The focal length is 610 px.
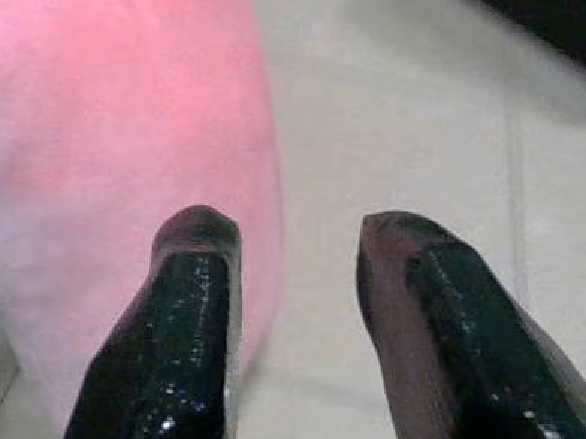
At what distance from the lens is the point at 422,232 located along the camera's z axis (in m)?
0.08

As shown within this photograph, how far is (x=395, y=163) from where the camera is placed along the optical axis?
87.0 cm

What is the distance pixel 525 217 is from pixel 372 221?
2.654 ft

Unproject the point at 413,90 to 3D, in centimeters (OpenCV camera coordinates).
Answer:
(18.6, -20.3, 95.6)

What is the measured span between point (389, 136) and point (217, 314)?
85.0cm

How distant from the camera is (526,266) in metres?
0.81

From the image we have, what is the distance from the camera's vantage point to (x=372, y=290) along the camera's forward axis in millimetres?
95

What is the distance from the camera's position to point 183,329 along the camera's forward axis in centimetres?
6.4

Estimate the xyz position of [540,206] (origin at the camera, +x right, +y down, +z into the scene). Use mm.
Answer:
(338, -19, 861)

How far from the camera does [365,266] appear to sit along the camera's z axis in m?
0.10

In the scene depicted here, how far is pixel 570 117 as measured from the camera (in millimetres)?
962

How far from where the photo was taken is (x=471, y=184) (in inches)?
34.12

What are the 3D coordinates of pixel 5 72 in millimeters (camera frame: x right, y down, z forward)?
(-150, -77, 305)

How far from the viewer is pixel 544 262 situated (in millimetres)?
818

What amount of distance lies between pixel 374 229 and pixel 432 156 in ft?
2.68
